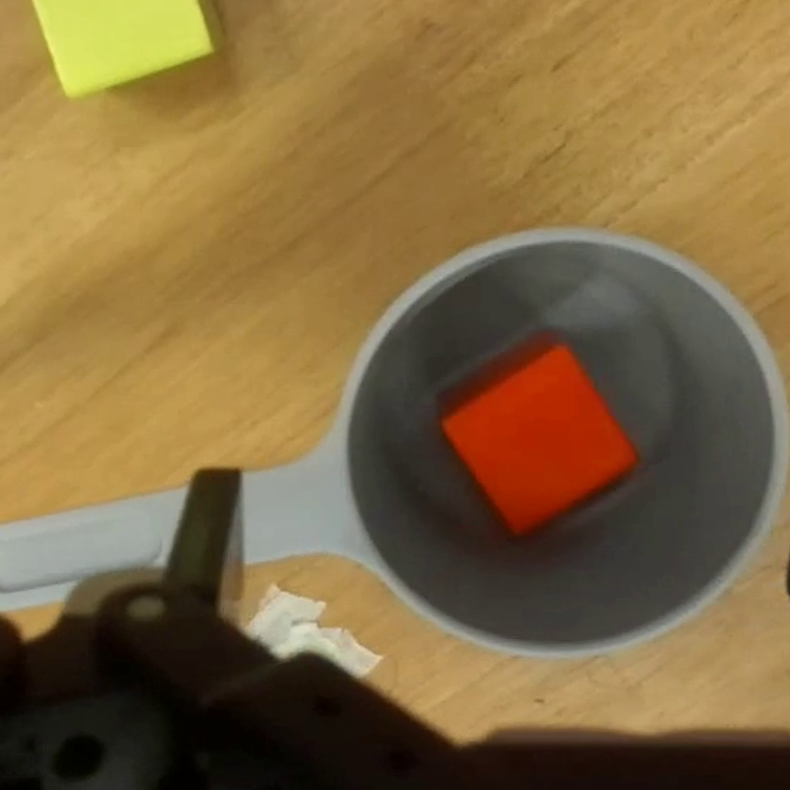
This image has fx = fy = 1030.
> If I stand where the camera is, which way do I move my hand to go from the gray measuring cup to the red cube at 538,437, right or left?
Left
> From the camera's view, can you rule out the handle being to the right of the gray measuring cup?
Yes
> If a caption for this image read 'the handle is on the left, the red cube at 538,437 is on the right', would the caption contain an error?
No
